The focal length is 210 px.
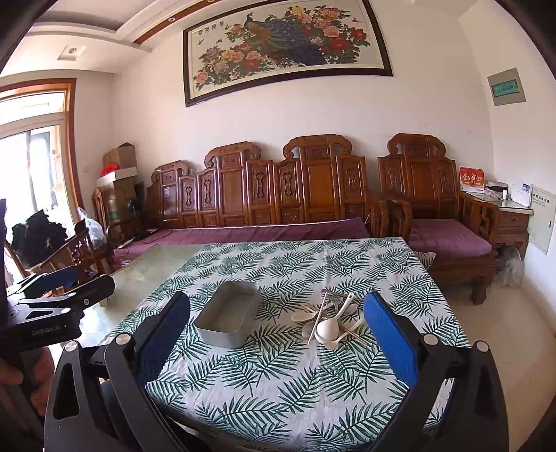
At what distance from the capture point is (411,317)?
0.431 meters

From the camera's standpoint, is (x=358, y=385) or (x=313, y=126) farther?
(x=313, y=126)

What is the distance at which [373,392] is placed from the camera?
280mm

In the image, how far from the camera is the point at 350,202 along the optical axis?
1493mm

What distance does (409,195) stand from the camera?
4.450 ft

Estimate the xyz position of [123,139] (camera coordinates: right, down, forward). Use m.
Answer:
(-1.848, -1.146, 1.911)

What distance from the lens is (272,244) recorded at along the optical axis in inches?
38.31

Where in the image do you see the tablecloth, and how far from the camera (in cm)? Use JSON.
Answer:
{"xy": [278, 382], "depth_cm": 34.1}

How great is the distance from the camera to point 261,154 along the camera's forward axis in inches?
65.10

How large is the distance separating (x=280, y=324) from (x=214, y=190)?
4.939ft

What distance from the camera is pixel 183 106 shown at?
163.6 centimetres

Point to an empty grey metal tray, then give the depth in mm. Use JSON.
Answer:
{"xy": [228, 335], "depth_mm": 418}

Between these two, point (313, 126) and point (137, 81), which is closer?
point (313, 126)

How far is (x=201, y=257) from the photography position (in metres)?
0.948

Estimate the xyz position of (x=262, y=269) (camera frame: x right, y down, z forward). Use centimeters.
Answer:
(-5.3, 12.8, 77.9)

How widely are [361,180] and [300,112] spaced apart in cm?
70.5

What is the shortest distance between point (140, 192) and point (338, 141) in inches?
80.79

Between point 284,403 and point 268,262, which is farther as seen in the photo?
point 268,262

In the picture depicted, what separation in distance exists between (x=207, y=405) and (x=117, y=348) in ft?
1.184
